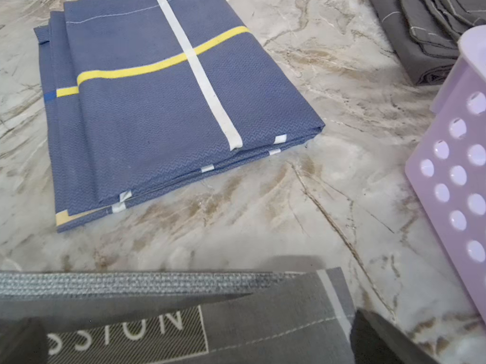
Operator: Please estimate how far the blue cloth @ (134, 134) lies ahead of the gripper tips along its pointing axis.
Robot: Still 12.8 cm.
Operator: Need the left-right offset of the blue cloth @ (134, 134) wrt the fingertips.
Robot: Looks like 4.4 cm left.
